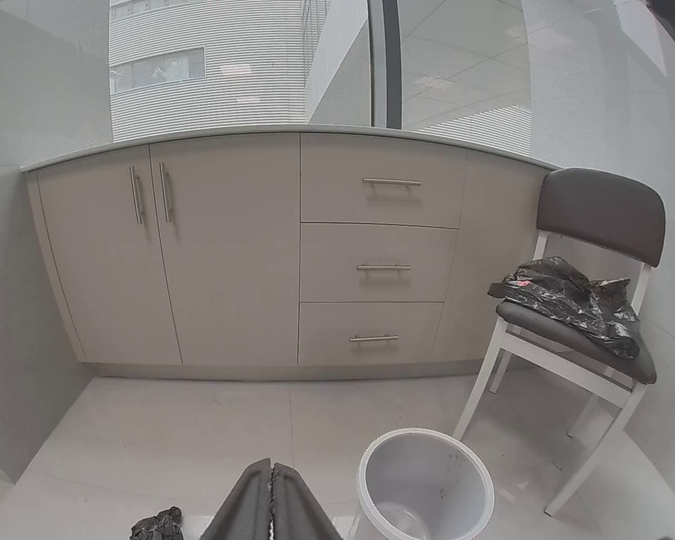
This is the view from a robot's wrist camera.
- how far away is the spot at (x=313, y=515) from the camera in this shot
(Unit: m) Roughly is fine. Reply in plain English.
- From the lens, the spot at (x=313, y=515) is about 0.06 meters away.
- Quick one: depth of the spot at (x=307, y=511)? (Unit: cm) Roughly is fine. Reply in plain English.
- In camera coordinates, the spot at (x=307, y=511) has a depth of 6 centimeters.
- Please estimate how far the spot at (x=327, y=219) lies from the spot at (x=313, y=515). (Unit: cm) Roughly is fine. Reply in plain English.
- The distance from the spot at (x=327, y=219) to the spot at (x=313, y=515) is 71 centimeters.
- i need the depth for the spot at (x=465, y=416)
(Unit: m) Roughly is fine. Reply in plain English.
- The range from the camera to the spot at (x=465, y=416) is 0.70 meters.
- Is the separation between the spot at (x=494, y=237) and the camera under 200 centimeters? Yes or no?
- Yes.
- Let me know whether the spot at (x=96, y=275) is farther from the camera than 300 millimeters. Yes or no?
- Yes.
